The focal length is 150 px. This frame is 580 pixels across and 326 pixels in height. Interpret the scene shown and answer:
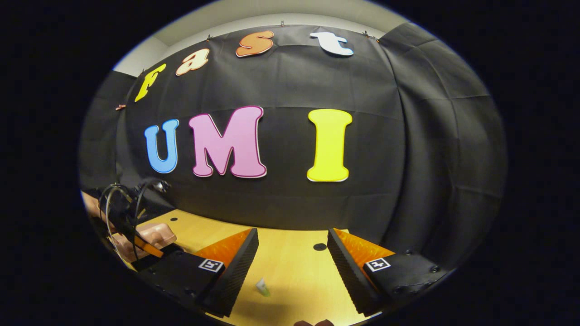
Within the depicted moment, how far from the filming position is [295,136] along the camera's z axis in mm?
521

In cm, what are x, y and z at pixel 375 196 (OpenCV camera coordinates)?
(37.7, 15.1, 55.1)

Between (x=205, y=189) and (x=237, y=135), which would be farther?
(x=205, y=189)

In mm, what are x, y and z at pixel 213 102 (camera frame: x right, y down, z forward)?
(-332, -317, 501)

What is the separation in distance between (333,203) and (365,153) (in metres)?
0.264

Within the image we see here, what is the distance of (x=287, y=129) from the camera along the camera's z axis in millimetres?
516

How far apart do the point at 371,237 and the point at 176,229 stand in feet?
3.436

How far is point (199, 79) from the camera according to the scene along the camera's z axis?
1.574 ft

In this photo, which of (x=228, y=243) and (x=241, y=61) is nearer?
(x=228, y=243)

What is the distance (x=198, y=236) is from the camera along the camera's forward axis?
0.517m

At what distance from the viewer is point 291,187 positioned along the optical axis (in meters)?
0.561

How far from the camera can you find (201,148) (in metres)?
0.541

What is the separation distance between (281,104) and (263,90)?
0.104m

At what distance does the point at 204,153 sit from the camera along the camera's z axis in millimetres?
546

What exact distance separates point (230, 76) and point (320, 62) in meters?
0.397

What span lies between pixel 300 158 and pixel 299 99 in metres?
0.255

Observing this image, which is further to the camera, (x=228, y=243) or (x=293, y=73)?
(x=293, y=73)

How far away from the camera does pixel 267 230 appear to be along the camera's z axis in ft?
2.062

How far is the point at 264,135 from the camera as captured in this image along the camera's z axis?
1.717 feet

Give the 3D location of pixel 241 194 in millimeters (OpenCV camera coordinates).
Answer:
(-211, 132, 583)

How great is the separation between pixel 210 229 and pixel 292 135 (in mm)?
652
